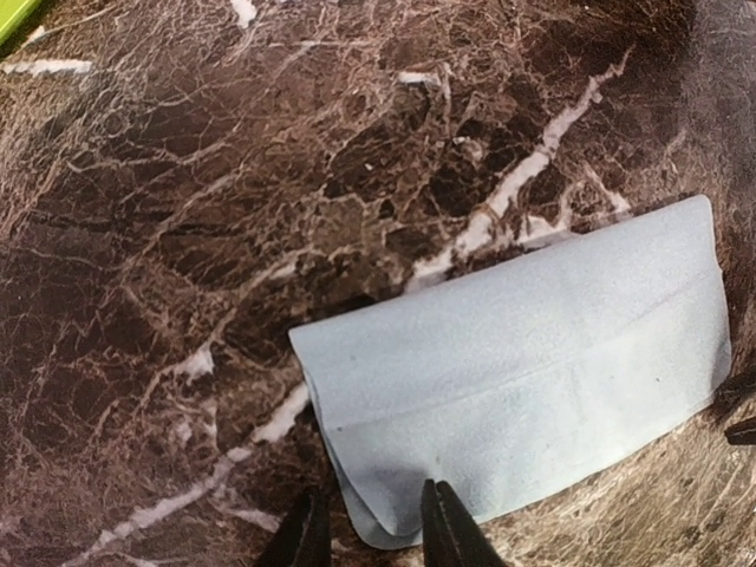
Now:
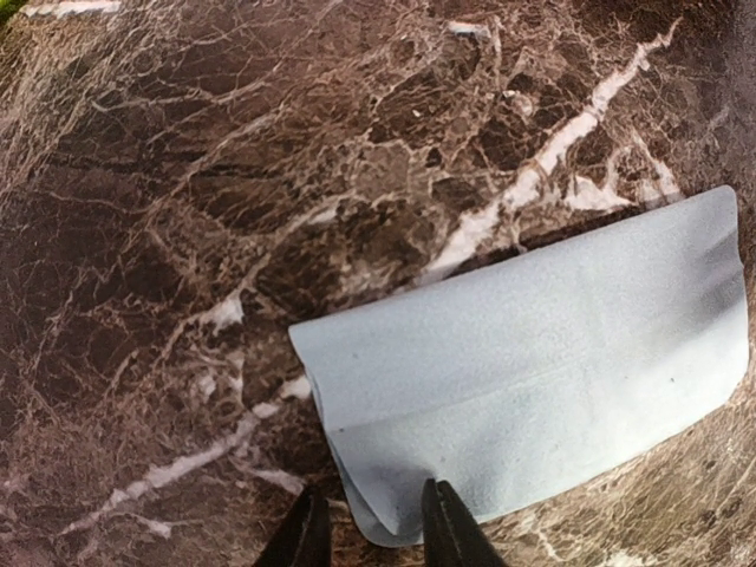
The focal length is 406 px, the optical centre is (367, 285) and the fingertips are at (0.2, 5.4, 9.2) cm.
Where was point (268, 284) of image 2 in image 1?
[235, 336]
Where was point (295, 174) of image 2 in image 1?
[256, 231]
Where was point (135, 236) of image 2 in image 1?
[111, 293]
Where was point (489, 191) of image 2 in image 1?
[441, 238]
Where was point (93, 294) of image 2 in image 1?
[75, 347]
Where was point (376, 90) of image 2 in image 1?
[329, 146]
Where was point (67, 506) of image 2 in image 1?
[58, 546]
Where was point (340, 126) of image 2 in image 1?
[296, 184]
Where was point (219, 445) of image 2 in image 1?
[198, 487]
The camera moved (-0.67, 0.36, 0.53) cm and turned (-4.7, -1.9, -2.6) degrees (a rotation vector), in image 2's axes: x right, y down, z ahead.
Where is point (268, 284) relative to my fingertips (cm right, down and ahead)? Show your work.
In image 1: (235, 336)
Lens distortion: too large to triangulate
Depth ≈ 9.2 cm
Right of the camera = (x - centre x) × depth / focal length = (268 - 367) × 9.2 / 406 = -2.2 cm
Down from the camera = (y - centre y) × depth / focal length = (284 - 285) × 9.2 / 406 = 0.0 cm
From the fingertips = (right, down, depth) - fingertips = (-2.2, 0.0, 9.2) - (0.2, 5.4, 9.2) = (-2.4, -5.4, 0.0) cm
Between the fingers? no
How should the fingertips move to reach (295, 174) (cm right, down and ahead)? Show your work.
In image 1: (256, 231)
Lens distortion: small
With the camera's turn undone = (256, 231) rotated by (4.7, 1.9, 2.6) degrees = (272, 193)
Parallax in x = 272 - 295 = -23 px
Pixels from centre = 272 - 367 = -95 px
Depth = (focal length × move right - pixels from centre × move ahead) / parallax = (406 × (-0.67) - (-95) × 0.53) / (-23) = (-272.02 - (-50.35)) / (-23) = -221.67 / (-23) = 9.6 cm
Right of the camera = (x - centre x) × depth / focal length = (295 - 367) × 9.6 / 406 = -1.7 cm
Down from the camera = (y - centre y) × depth / focal length = (174 - 285) × 9.6 / 406 = -2.6 cm
From the fingertips = (right, down, depth) - fingertips = (-1.7, -2.6, 9.6) - (0.2, 5.4, 9.2) = (-1.9, -8.0, 0.4) cm
Between the fingers? no
